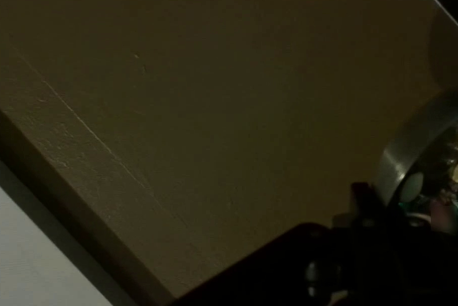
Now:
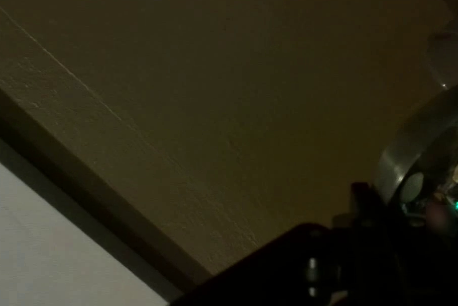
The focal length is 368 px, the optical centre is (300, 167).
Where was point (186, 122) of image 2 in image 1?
[193, 184]
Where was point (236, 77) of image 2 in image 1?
[240, 145]
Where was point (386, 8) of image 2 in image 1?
[380, 86]
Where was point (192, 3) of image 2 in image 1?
[206, 80]
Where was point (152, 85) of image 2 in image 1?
[166, 150]
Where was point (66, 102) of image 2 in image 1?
[91, 163]
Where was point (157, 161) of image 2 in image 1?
[164, 218]
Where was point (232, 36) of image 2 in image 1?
[239, 109]
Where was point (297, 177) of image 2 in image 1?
hidden
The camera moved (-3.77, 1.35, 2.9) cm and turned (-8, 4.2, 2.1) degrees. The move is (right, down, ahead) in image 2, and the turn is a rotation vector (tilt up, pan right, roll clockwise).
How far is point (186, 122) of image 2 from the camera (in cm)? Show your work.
Same point in image 1: (193, 184)
Lens distortion: small
Without the rotation = (193, 184) rotated by (8, -4.2, -2.1) degrees = (162, 137)
Shift in x = 162 - 186 = -24 px
Pixels from centre = 162 - 300 = -138 px
Depth = (focal length * move right - pixels from centre * move ahead) / shift = (368 * (-3.77) - (-138) * 2.9) / (-24) = (-1387.36 - (-400.2)) / (-24) = -987.16 / (-24) = 41.1 cm
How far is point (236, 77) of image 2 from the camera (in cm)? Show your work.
Same point in image 1: (240, 145)
Lens distortion: small
Without the rotation = (240, 145) rotated by (8, -4.2, -2.1) degrees = (209, 95)
Shift in x = 209 - 236 = -27 px
Pixels from centre = 209 - 300 = -91 px
Depth = (focal length * move right - pixels from centre * move ahead) / shift = (368 * (-3.77) - (-91) * 2.9) / (-27) = (-1387.36 - (-263.9)) / (-27) = -1123.46 / (-27) = 41.6 cm
